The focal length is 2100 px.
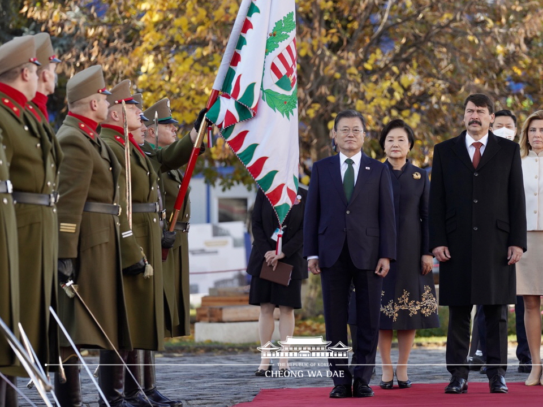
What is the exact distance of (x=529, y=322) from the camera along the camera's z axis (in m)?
17.2

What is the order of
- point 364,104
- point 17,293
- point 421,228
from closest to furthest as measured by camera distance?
point 17,293 → point 421,228 → point 364,104

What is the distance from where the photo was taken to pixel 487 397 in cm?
1524

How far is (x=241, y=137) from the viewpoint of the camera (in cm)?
1710

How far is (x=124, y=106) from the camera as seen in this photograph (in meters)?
15.6

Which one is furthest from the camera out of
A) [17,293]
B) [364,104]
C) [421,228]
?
[364,104]

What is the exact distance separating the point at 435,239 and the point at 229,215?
4821cm

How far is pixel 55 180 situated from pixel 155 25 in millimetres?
20319

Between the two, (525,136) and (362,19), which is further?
(362,19)

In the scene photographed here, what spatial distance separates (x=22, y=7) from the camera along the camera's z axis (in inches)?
1558

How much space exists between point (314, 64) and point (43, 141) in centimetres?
2029

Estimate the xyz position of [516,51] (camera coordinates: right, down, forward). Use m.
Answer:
(4.03, -2.51, 34.63)

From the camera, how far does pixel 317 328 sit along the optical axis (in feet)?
105

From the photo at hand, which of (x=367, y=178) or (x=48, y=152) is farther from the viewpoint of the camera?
(x=367, y=178)

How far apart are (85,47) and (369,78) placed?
6.11m

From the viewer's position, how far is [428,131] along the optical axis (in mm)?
33744

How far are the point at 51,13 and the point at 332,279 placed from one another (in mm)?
19107

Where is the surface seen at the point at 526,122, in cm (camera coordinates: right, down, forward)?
(221, -70, 1820)

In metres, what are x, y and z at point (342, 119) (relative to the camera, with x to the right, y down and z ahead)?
(0.56, -0.66, 16.52)

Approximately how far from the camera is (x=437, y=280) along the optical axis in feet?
110

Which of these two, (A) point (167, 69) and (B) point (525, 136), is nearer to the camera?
(B) point (525, 136)

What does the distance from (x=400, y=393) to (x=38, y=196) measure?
17.4 feet

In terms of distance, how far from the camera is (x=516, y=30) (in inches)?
1270
